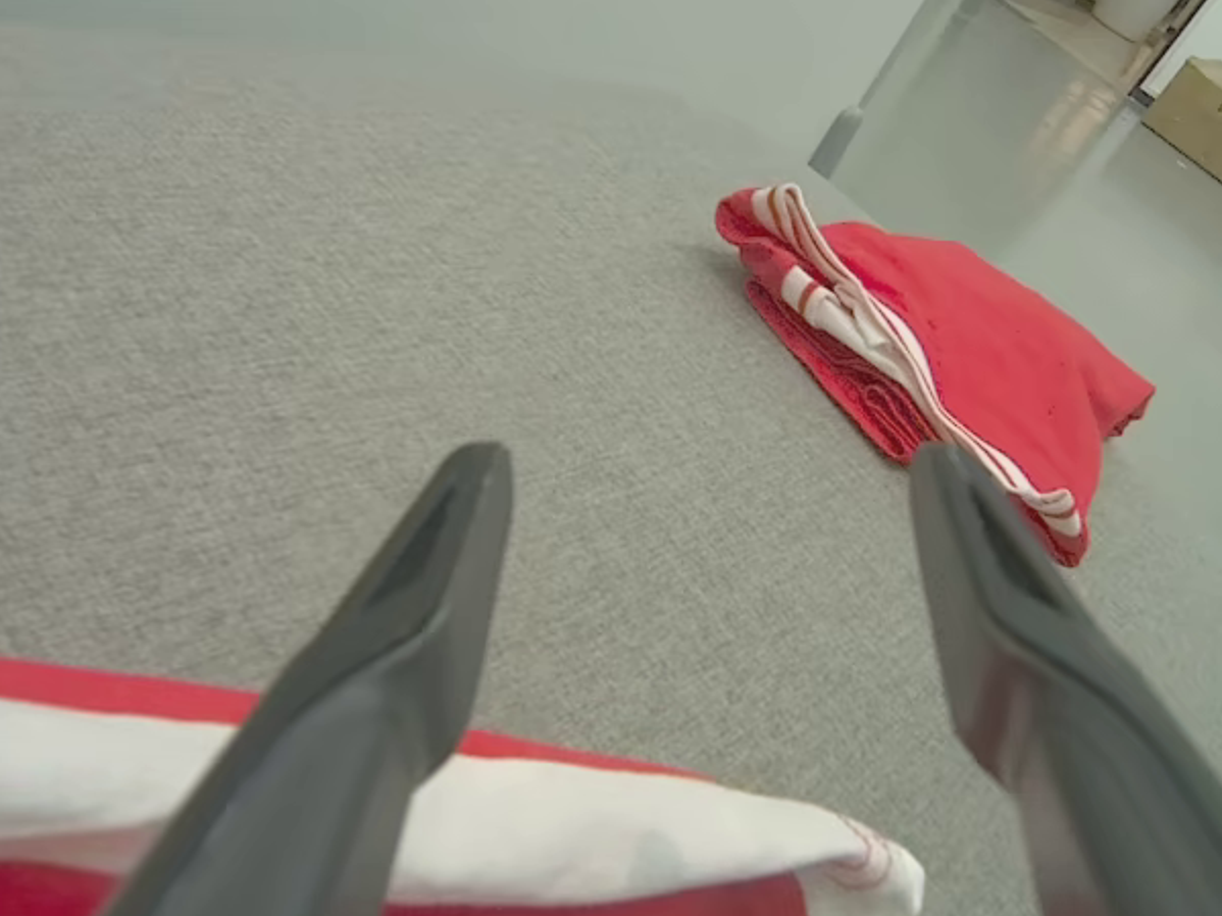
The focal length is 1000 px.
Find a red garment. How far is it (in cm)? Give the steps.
Pixel: (933, 343)
Endpoints: (717, 224), (1100, 458)
Size in the image = √((1100 - 717)² + (458 - 224)²) = 449 px
Physical size ≈ 16.1 cm
Depth = focal length · physical size / size in the image = 1000 · 16.1 / 449 = 35.9 cm
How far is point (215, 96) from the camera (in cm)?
29.1
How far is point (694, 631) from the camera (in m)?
0.241
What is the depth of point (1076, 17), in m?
3.883
